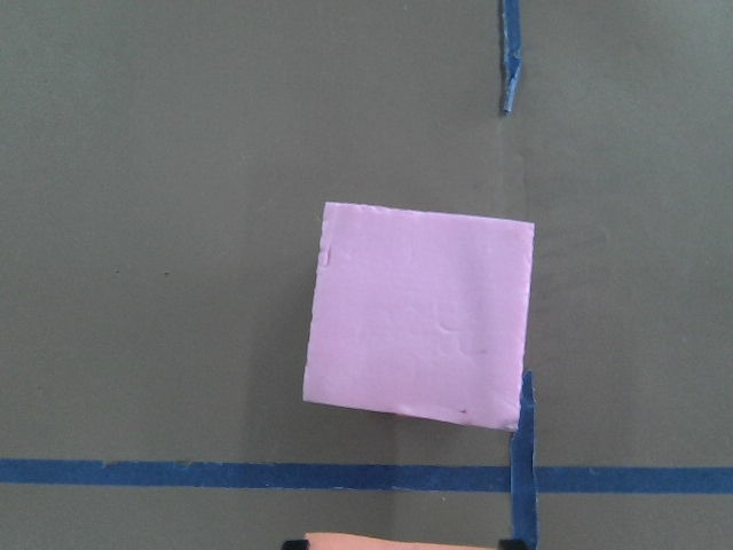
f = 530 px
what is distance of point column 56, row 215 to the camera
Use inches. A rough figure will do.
approx. 9 in

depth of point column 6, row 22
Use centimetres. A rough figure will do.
approx. 24 cm

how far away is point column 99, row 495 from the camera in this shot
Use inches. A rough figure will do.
approx. 9 in

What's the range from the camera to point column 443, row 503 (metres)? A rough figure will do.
approx. 0.21 m

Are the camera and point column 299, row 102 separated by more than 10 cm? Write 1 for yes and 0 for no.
1

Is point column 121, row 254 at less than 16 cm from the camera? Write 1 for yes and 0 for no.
0

